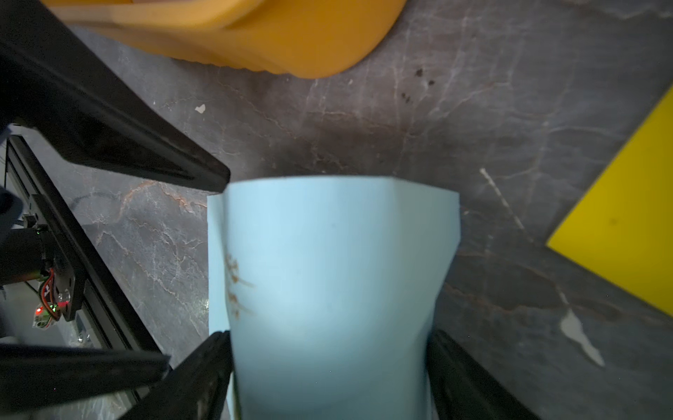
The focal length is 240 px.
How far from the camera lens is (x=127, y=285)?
229mm

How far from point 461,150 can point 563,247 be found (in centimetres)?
4.4

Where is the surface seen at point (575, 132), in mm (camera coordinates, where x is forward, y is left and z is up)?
(75, -79, 23)

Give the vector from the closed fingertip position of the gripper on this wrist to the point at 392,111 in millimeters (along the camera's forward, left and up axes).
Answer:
(8, -27, 90)

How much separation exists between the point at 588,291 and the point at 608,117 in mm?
51

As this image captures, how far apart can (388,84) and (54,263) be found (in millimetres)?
442

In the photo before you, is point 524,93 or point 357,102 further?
point 357,102

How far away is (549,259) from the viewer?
0.259 feet

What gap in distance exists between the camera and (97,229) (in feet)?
0.852

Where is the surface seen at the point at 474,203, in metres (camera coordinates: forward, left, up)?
(0.089, -0.055, 0.002)

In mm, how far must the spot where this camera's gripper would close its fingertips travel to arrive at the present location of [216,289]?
99

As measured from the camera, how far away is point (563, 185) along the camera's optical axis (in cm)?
7.7

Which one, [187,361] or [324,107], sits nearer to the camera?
[187,361]

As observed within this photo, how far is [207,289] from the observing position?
0.168m

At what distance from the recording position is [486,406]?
0.200 ft

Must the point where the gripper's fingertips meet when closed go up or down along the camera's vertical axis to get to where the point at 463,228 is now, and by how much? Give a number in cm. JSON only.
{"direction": "up", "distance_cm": 4.4}

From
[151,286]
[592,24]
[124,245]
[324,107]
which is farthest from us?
[124,245]

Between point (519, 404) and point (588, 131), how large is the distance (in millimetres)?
78

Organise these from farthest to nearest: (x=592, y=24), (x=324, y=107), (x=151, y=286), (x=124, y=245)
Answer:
(x=124, y=245), (x=151, y=286), (x=324, y=107), (x=592, y=24)

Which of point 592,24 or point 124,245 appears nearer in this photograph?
point 592,24

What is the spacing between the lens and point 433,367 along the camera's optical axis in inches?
3.32

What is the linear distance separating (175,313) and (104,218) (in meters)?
0.149

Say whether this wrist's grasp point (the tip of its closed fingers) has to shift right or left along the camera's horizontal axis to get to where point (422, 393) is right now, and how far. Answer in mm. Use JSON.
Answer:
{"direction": "right", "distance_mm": 32}

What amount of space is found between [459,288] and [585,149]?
5.9cm

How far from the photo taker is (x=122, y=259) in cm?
23.2

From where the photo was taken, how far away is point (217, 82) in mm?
158

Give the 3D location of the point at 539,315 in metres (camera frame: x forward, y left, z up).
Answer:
(0.081, -0.072, -0.034)
